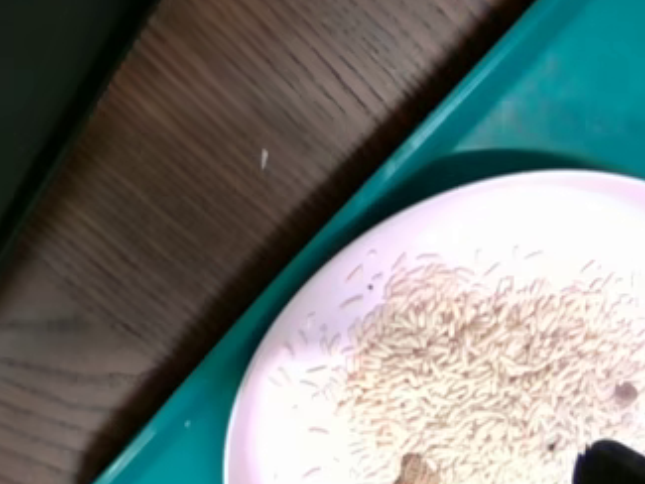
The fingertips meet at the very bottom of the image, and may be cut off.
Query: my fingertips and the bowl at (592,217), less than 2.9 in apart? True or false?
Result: false
